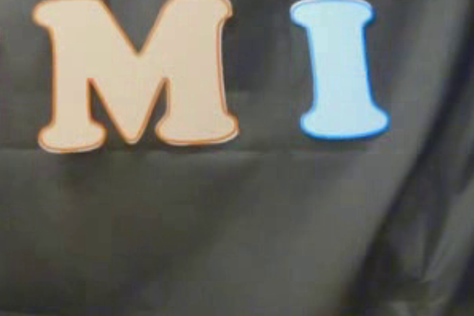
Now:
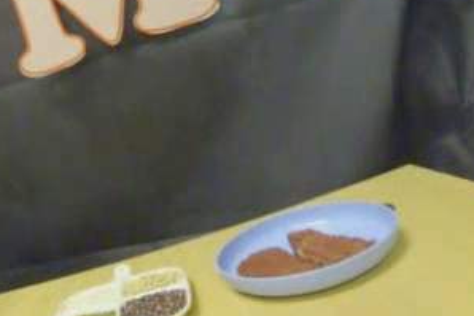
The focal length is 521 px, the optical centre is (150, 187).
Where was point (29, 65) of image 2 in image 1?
[48, 139]
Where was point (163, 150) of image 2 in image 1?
[140, 247]
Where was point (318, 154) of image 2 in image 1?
[277, 287]
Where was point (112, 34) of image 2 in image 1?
[132, 133]
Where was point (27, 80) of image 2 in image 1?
[41, 150]
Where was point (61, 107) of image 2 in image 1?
[62, 182]
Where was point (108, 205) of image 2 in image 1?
[74, 282]
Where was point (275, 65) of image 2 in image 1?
[268, 199]
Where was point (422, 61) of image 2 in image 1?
[399, 225]
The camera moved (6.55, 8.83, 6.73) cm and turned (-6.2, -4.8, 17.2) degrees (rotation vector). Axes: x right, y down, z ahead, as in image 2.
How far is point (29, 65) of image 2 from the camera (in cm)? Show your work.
In image 1: (48, 139)
Lens distortion: too large to triangulate
Depth by eye ≈ 91.0 cm
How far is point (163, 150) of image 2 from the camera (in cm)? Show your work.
In image 1: (140, 247)
Lens distortion: too large to triangulate
Depth by eye ≈ 92.2 cm
